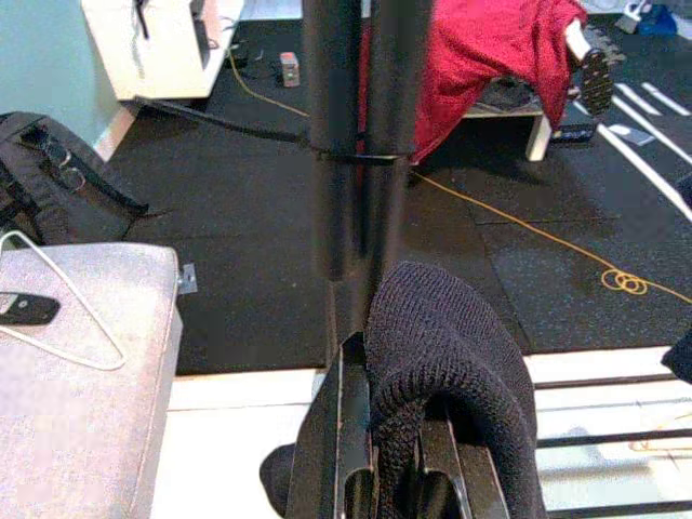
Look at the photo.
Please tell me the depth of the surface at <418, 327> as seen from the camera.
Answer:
84 millimetres.
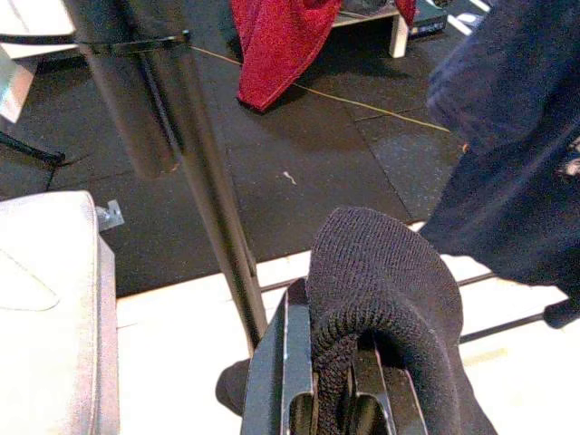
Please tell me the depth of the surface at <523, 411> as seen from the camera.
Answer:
744 millimetres.
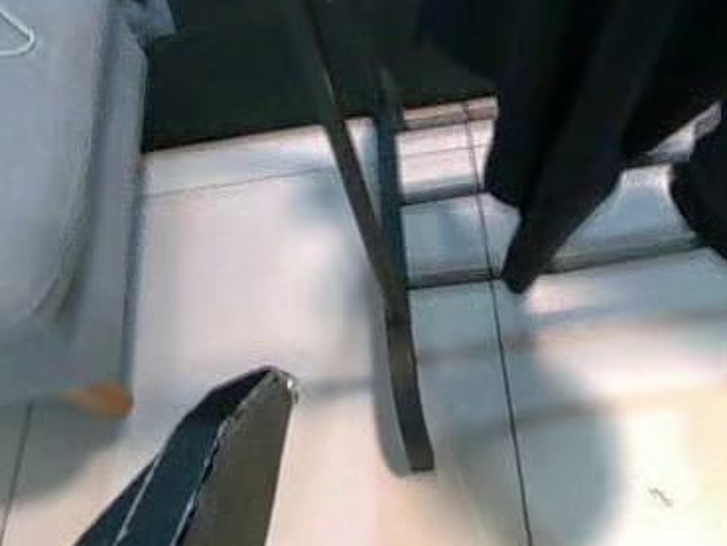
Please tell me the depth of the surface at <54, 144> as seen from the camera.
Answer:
745 millimetres.
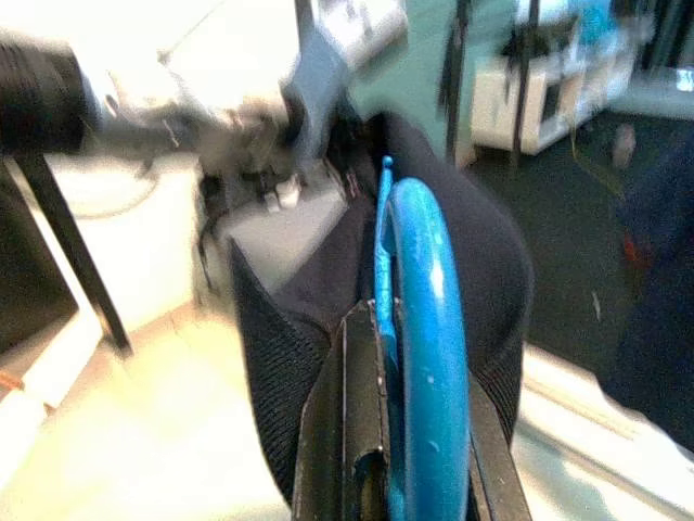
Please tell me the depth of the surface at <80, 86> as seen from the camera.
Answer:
215 millimetres.
